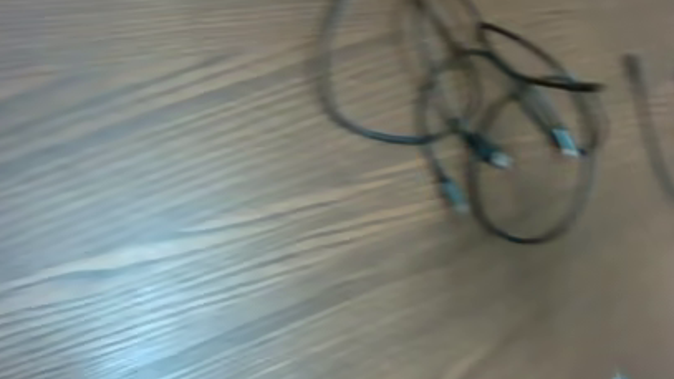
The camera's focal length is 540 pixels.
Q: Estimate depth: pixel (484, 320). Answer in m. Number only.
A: 0.432
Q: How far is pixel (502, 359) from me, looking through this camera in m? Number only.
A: 0.425
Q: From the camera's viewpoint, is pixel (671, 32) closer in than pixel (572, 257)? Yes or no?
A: No
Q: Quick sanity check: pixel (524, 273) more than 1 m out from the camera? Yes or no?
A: No
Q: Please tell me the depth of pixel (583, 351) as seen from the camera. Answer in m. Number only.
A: 0.466
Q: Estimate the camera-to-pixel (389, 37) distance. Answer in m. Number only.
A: 0.494
